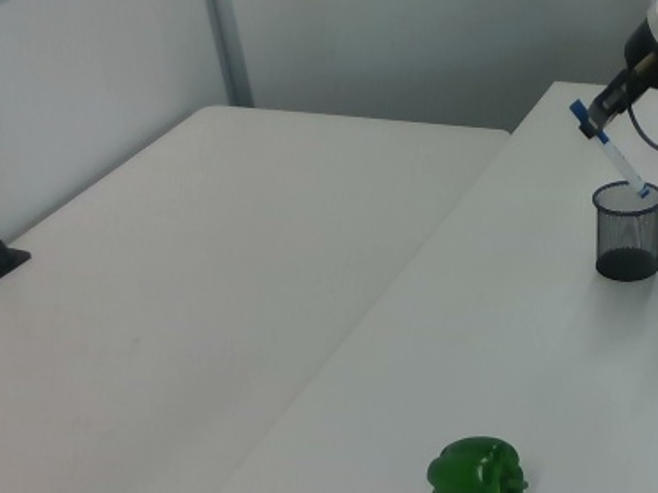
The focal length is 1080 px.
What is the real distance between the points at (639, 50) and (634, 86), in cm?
4.1
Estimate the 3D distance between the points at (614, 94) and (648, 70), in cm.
4.8
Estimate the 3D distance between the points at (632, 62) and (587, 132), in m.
0.129
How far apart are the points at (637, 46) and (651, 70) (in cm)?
2.9
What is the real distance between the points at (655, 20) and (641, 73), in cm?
6.4
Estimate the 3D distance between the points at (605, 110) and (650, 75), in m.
0.063
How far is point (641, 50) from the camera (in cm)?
117.8
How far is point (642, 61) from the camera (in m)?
1.181
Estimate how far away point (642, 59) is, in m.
1.180
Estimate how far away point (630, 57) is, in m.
1.193
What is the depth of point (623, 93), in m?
1.214
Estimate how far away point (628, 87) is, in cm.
121.3
